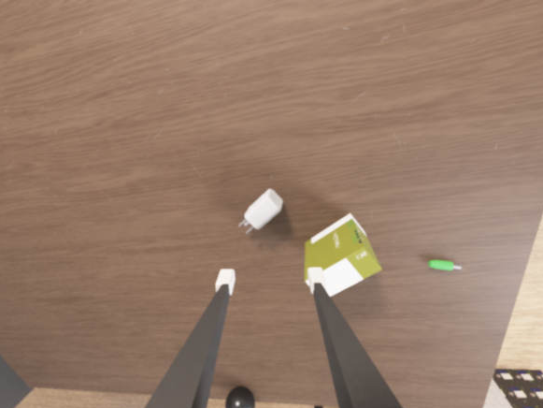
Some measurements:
Input: Fingertips to the plug at [263, 210], what's the distance, in mm? Roughly is fine.
Output: ~116 millimetres
Input: What is the projected distance from the fingertips to point [67, 175] along the approach direction, in mm? Roughly is fine.
Output: ~190 millimetres
Input: Forward distance along the gripper's pointing direction, fingertips to point [350, 157], in mm? Roughly is fine.
Output: ~135 millimetres
Input: Is my end effector aligned on the box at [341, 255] inside 30 millimetres?
Output: nope
Input: What distance along the pointing axis separates the jaws from the box, in mm? Roughly is fine.
Output: ~67 millimetres
Input: How far is the ball from my fingertips, in mm? Roughly is fine.
Output: ~396 millimetres
Input: What is the two-direction offset between the gripper axis and point [350, 157], in mm? Roughly is fine.
Output: 89 millimetres to the right / 61 millimetres up
